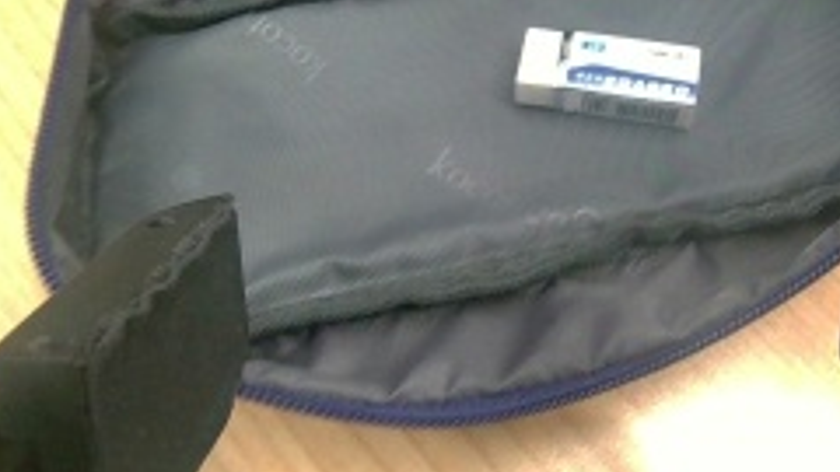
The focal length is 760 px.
Wider than 4 cm? I mean the small eraser at (589, 75). -> no
Sanity check: how long is the small eraser at (589, 75) really? I need it in cm. Answer in a sentence. -> The overall length of the small eraser at (589, 75) works out to 4 cm.
how far is the pencil case at (509, 253) from the small eraser at (589, 75) in real life
I need it in cm. Answer in a sentence. -> The segment joining the small eraser at (589, 75) and the pencil case at (509, 253) has a length of 5 cm.
